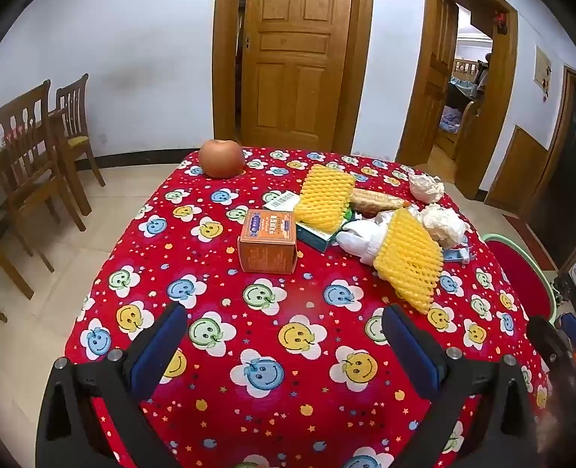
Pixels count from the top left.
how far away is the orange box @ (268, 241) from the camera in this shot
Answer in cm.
19.4

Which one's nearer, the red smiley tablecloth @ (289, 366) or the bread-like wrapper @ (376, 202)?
red smiley tablecloth

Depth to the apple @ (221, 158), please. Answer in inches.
13.3

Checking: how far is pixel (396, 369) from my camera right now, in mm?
150

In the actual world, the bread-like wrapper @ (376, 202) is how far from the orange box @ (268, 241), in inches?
6.4

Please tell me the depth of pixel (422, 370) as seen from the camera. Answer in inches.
2.3

